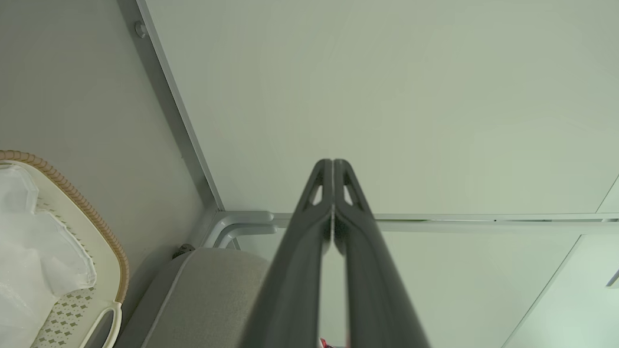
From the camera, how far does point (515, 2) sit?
0.470 meters

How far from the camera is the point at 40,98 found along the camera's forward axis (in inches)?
18.00

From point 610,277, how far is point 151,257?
139.4cm

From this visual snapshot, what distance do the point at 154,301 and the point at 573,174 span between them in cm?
104.7

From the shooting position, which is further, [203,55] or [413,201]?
[413,201]

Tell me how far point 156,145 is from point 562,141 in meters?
0.976

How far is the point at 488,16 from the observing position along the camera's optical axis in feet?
1.618

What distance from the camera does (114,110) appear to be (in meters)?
0.603

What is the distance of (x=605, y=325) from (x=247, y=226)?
56.21 inches

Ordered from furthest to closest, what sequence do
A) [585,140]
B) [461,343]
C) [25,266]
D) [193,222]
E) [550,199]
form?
[461,343] → [193,222] → [550,199] → [585,140] → [25,266]

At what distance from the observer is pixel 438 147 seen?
69.0cm

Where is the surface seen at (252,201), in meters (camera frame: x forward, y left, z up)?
(0.896, 0.173, -0.082)

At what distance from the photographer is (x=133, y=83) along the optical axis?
0.649m

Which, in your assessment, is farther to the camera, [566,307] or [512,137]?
[566,307]

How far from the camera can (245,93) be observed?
677 millimetres

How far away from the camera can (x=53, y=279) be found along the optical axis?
0.440 m

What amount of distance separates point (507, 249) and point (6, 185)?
1123 mm

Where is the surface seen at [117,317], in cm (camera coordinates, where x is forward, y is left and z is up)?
(45.0, 29.0, -21.7)

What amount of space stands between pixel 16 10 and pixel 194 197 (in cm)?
59.8

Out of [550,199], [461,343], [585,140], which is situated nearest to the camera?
[585,140]

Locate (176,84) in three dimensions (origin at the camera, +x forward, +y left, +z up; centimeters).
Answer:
(68.5, 31.9, 21.7)

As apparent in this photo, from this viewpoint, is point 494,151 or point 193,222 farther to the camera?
point 193,222

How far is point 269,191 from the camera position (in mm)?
863
